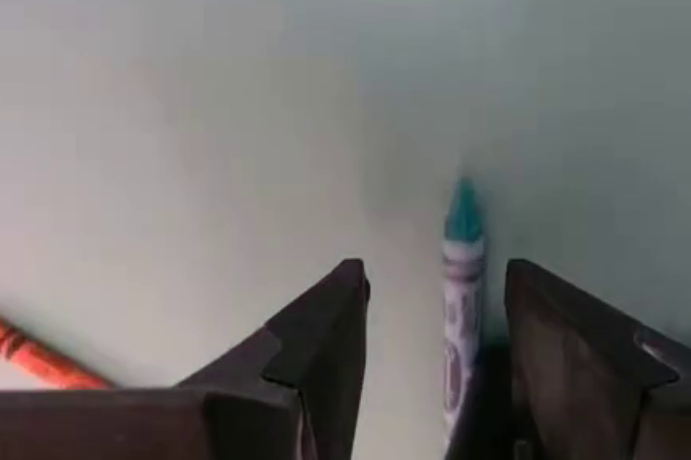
Query: Would the orange crayon @ (21, 348) have to move rightward in the picture to reach its centre?
Result: yes
Query: Which object has less sideways clearance from the picture's right border, the teal crayon @ (462, 295) or the orange crayon @ (21, 348)?
Result: the teal crayon
